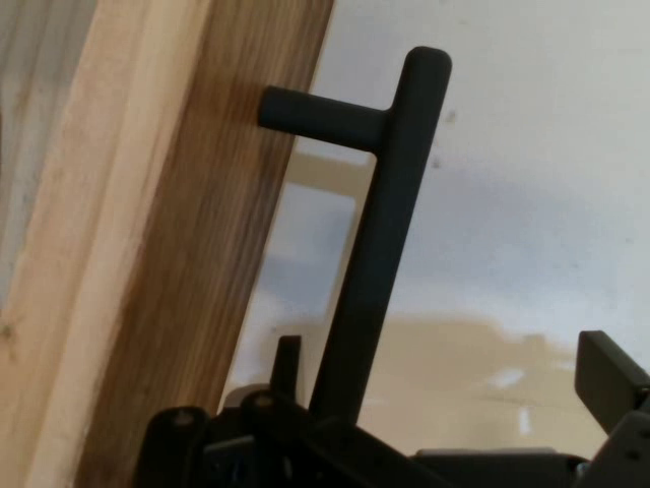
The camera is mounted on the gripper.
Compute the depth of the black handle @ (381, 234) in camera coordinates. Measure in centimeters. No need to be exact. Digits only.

16

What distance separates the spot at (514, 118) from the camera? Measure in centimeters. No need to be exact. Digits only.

25

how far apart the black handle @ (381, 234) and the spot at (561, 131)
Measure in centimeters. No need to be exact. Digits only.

12

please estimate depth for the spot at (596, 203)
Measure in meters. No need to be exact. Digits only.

0.24

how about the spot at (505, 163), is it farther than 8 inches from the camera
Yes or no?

Yes

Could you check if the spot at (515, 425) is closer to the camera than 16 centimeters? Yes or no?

No

